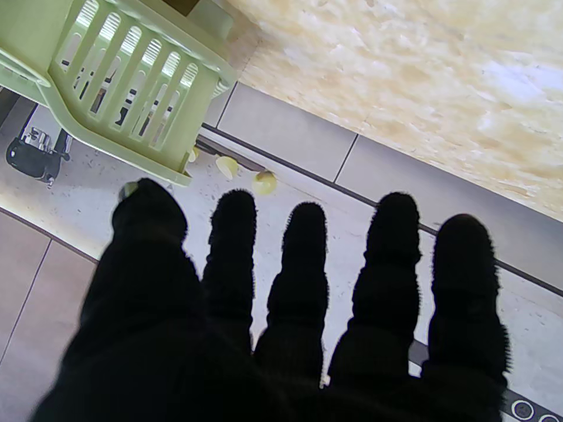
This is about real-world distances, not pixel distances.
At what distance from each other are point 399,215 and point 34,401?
2.822 feet

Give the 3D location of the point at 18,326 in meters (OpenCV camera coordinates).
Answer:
(-0.532, 0.236, 0.665)

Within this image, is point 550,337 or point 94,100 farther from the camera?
point 550,337

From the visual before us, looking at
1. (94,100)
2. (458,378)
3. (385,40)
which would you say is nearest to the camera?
(458,378)

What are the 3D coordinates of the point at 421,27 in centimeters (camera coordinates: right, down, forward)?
(10.1, -13.1, 22.5)

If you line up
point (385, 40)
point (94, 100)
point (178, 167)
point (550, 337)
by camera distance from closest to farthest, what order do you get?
point (385, 40) → point (94, 100) → point (178, 167) → point (550, 337)

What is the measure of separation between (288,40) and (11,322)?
0.763 meters

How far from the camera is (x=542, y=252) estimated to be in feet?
1.568

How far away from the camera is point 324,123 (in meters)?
0.551

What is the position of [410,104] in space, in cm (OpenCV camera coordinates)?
(14.0, -11.5, 34.2)

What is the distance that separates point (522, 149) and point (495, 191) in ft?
0.561

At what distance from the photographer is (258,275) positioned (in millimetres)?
566

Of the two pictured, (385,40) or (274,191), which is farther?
(274,191)

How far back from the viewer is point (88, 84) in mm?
303

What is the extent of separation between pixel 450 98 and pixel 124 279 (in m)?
0.316

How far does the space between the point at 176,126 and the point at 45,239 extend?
0.481m

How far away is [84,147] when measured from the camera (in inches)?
24.79

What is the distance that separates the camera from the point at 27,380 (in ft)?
2.170

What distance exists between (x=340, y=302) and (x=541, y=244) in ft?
1.090

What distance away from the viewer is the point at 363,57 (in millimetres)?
301

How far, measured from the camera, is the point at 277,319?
0.111 meters

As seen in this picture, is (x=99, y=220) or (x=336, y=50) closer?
(x=336, y=50)

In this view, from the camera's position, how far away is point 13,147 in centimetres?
64.6
